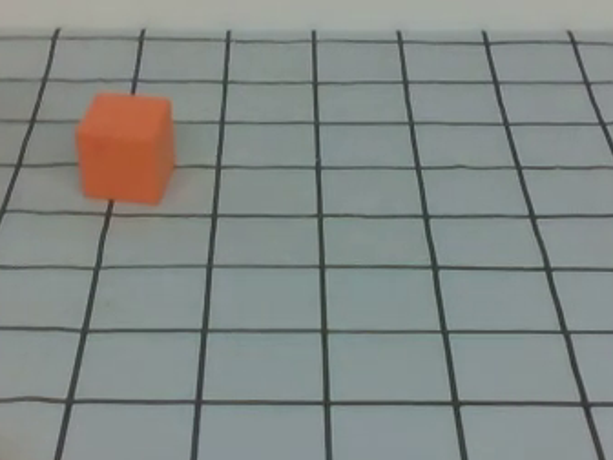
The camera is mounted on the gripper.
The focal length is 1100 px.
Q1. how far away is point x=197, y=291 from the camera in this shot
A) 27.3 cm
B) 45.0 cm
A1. B

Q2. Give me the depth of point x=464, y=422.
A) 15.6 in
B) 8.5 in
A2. A

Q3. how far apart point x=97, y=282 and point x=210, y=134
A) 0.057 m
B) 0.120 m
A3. B

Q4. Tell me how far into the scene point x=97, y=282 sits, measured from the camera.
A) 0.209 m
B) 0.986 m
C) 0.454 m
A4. C

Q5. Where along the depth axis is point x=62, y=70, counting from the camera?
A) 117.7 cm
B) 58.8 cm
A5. B

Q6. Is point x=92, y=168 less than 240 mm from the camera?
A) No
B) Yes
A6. A

